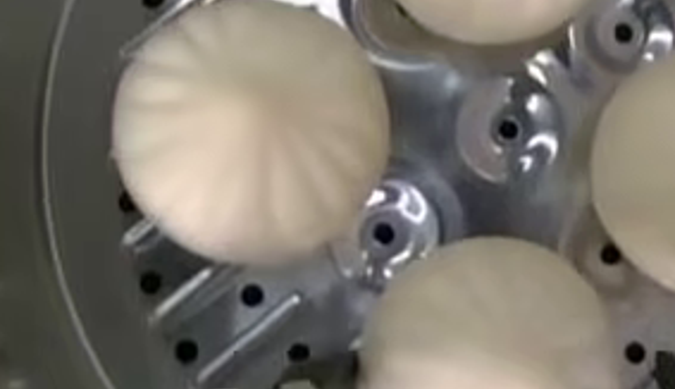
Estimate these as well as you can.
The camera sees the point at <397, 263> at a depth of 24.5 centimeters.
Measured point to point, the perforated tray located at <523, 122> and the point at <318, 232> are 7.8 centimeters apart.
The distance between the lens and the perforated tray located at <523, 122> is 24.4 centimeters.
